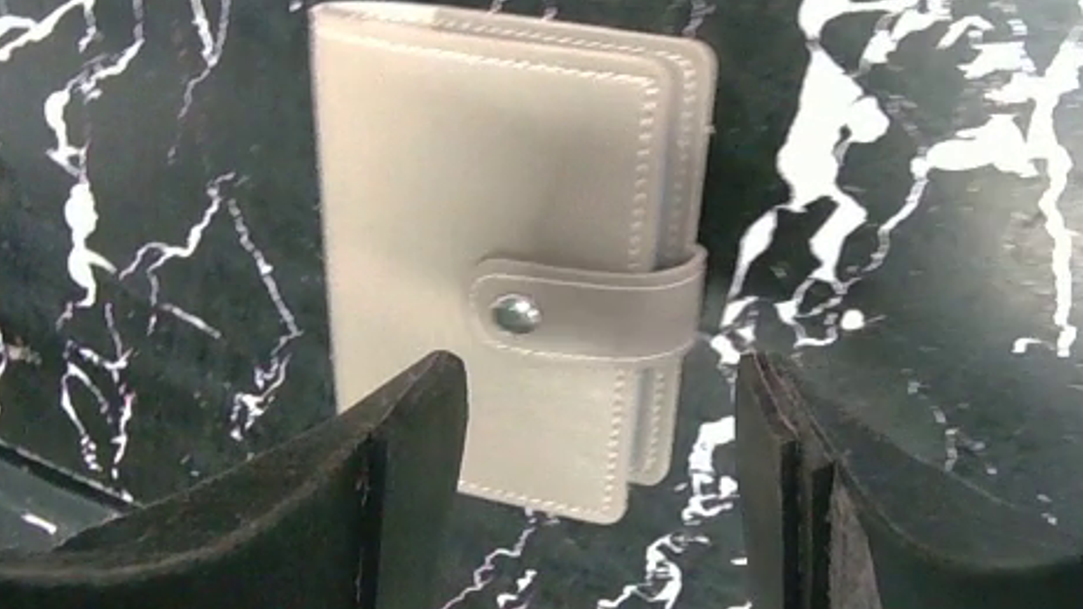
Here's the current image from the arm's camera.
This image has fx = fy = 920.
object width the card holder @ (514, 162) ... 8.2 centimetres
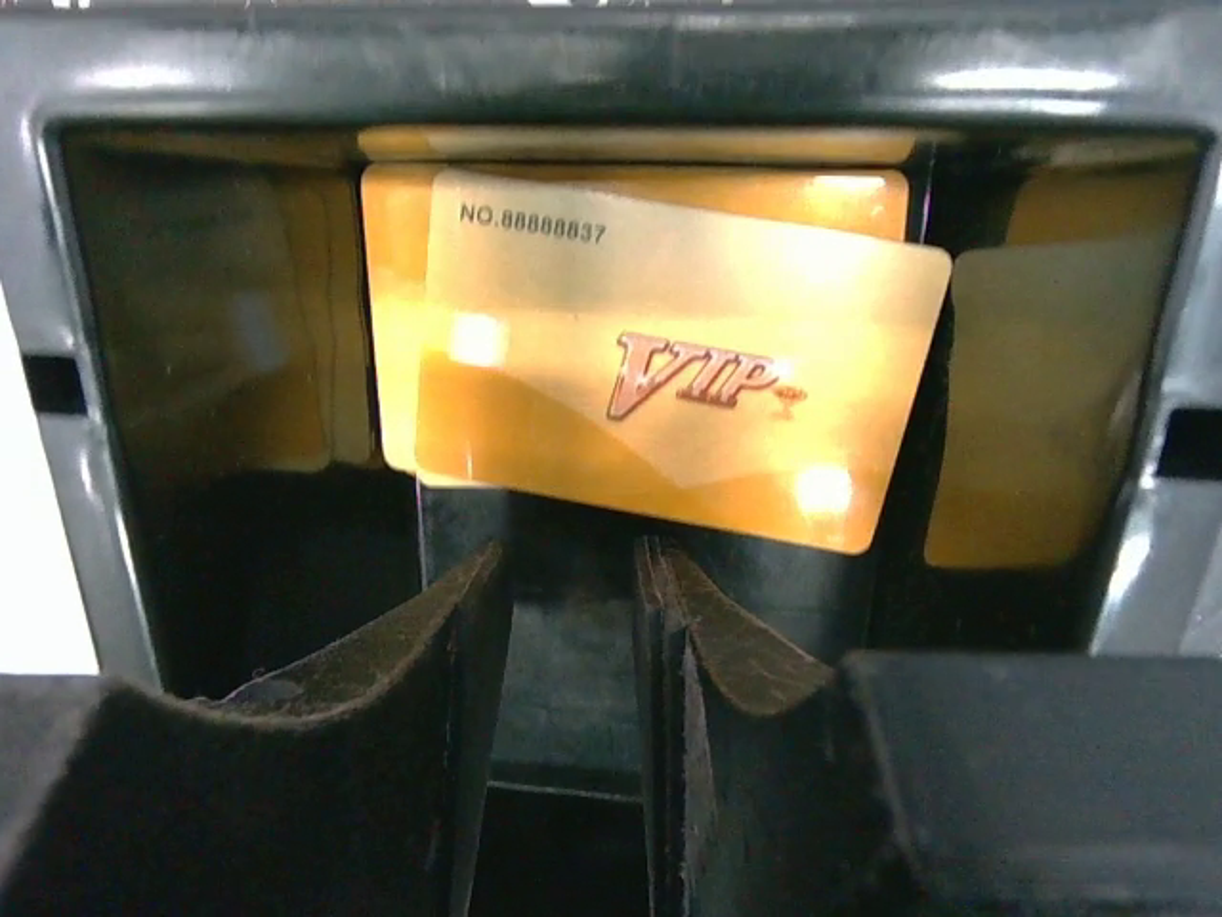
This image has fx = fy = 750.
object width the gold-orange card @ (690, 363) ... 5.2 centimetres
